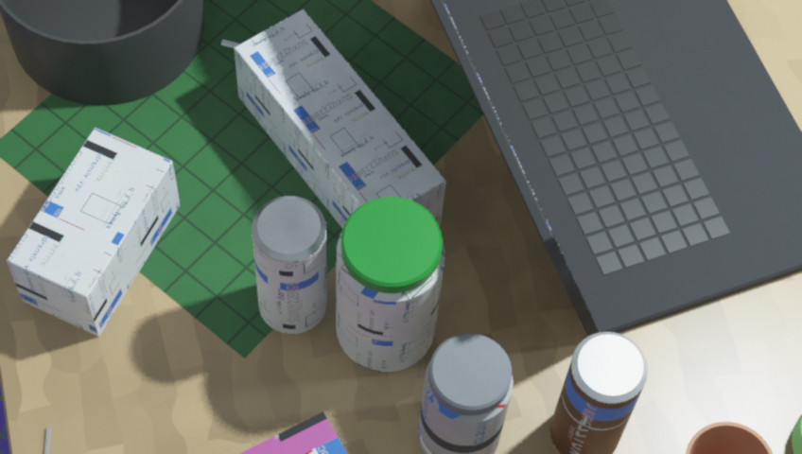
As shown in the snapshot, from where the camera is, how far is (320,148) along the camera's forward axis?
1.260 m

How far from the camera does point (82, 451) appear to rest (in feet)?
3.991

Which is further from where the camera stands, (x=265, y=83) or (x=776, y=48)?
(x=776, y=48)

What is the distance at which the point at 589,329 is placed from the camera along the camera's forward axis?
1.245 m

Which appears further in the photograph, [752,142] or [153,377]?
[752,142]

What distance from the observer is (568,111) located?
1.357 metres

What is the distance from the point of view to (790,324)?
1287 mm

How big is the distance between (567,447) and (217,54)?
1.493 ft

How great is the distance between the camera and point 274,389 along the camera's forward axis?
124.6 centimetres

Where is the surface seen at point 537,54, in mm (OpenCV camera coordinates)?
(116, -146, 1383)

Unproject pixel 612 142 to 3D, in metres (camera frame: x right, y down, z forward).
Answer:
(0.175, -0.070, 1.346)

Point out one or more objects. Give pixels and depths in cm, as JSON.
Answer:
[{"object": "jar", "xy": [464, 396], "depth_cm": 111.1}, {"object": "can", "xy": [290, 264], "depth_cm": 115.5}]

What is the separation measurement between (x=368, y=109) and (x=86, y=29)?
276 millimetres

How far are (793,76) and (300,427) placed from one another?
534 millimetres

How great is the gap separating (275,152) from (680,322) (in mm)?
356

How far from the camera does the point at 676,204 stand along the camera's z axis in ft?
4.330

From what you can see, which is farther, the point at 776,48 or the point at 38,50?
the point at 776,48

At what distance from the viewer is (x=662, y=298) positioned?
1.281 m
